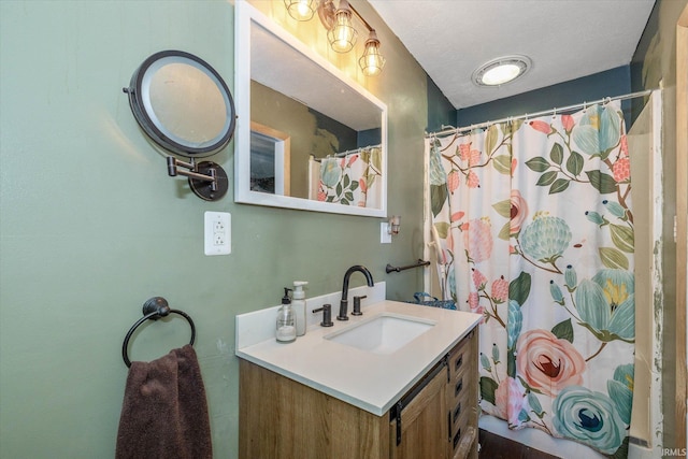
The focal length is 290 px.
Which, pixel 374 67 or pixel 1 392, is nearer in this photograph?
pixel 1 392

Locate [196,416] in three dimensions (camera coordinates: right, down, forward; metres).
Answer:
(-0.37, 0.46, 0.72)

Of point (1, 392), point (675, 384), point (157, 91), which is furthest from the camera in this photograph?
point (675, 384)

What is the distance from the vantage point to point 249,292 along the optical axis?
93cm

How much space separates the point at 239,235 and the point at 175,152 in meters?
0.29

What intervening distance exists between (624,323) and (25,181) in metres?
2.26

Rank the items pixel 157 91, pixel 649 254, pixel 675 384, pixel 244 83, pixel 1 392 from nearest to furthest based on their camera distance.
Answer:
pixel 1 392
pixel 157 91
pixel 244 83
pixel 675 384
pixel 649 254

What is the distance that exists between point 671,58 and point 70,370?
2289mm

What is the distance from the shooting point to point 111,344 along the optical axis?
655 millimetres

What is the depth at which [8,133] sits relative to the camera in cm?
54

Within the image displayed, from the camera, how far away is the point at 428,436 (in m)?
0.85

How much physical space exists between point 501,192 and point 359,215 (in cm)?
96

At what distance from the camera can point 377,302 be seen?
4.95 ft

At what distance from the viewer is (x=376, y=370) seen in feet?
2.49

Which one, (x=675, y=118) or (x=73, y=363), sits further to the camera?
(x=675, y=118)

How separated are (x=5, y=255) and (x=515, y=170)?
2032mm

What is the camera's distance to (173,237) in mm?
759

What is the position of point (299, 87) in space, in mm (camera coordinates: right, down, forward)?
(-172, -547, 1116)

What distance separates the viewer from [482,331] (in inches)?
71.5

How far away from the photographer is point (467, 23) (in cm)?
159

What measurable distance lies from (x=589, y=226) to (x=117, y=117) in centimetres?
202

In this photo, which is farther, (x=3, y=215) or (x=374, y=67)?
(x=374, y=67)

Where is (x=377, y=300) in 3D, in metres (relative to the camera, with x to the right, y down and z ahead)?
(0.18, 0.37, 1.51)
